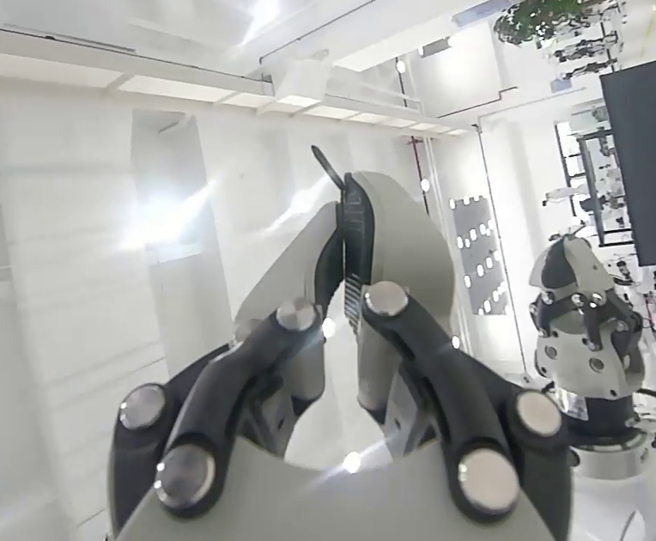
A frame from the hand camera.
Question: Quick one: depth of the spot at pixel (643, 88), in m?
Answer: about 1.32m

Question: I'd like the distance from the camera to the spot at pixel (648, 258). Give it in m.
Answer: about 1.44m

Question: The spot at pixel (58, 341) — depth, in m?
Answer: about 4.17m

Question: In terms of distance to the camera, which is greater: the spot at pixel (77, 305) or the spot at pixel (646, 155)?
Answer: the spot at pixel (77, 305)

Question: how far away is the spot at pixel (43, 414) from the camera in this shot
Give it in m.
Answer: about 4.10m

